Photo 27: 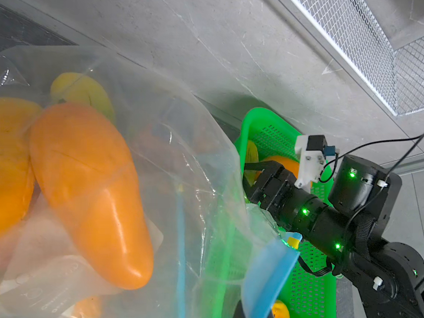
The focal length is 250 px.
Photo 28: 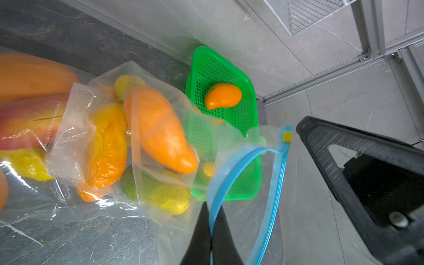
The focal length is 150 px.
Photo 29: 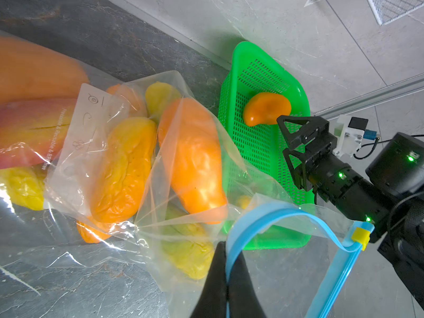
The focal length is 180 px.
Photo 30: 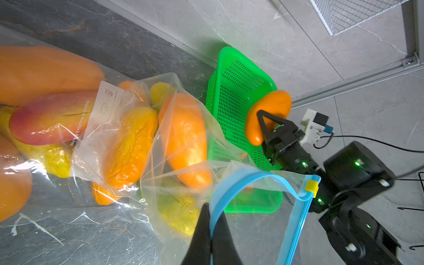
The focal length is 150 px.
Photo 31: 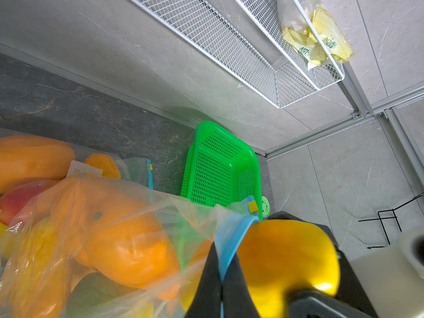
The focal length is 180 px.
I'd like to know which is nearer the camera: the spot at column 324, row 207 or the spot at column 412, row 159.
the spot at column 412, row 159

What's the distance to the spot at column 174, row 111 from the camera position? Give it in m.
0.571 m

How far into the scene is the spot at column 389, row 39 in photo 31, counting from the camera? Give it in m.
0.372 m

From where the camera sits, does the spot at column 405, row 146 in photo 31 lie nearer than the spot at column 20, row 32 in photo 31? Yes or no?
no

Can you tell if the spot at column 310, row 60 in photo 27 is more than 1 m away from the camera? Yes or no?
no

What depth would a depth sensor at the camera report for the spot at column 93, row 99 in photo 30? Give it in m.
0.207 m

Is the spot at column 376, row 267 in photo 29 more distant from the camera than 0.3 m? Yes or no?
yes

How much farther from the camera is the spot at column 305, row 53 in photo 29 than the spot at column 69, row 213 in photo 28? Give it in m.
0.184 m

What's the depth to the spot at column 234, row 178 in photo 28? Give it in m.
0.087 m

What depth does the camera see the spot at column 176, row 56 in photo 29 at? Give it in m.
0.371 m

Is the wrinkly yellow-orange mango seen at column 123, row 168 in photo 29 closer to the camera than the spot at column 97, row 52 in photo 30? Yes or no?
yes

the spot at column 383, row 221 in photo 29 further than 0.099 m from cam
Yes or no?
yes

